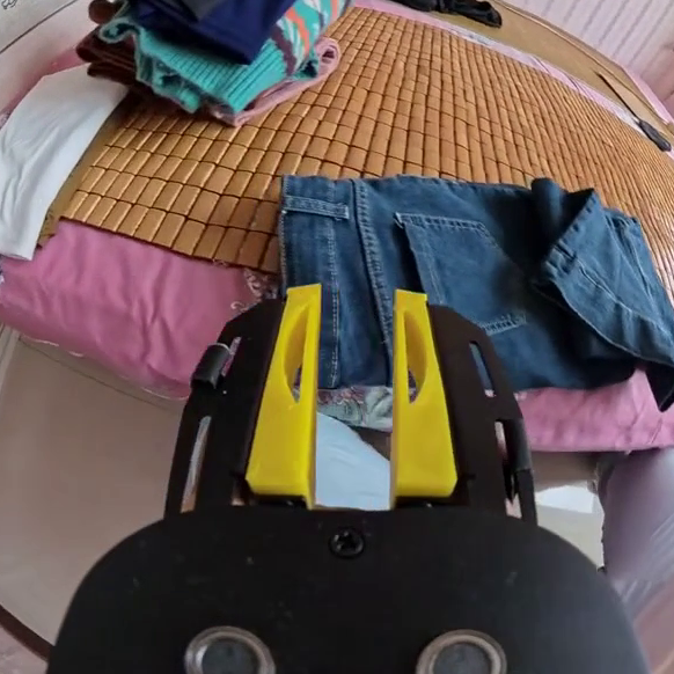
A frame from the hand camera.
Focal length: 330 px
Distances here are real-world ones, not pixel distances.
spatial distance pixel x=417, y=166 to pixel x=119, y=264: 40.1cm.
closer to camera (pixel x=417, y=166 vs pixel x=119, y=264): Pixel x=119, y=264.
farther from lens, pixel x=542, y=95 or pixel x=211, y=317: Pixel x=542, y=95.
pixel x=417, y=148 vs pixel x=254, y=65 depth delta: 13.0cm.
direct distance pixel x=96, y=125–pixel x=417, y=148: 47.8cm.
depth of pixel x=96, y=125: 32.5cm.
